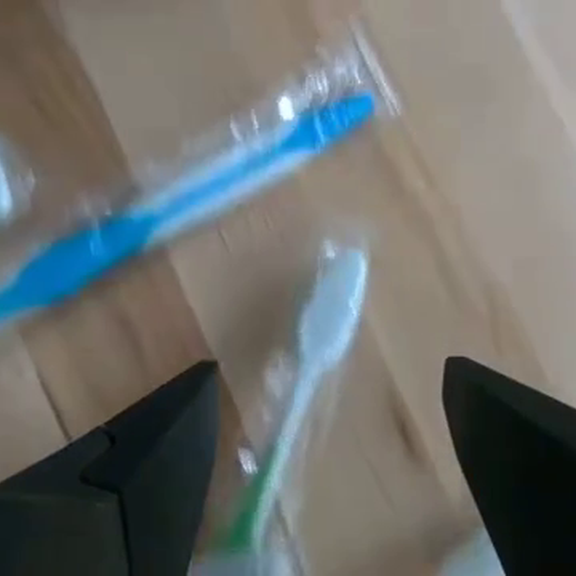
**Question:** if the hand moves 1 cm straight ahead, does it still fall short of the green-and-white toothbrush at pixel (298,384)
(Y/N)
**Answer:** Y

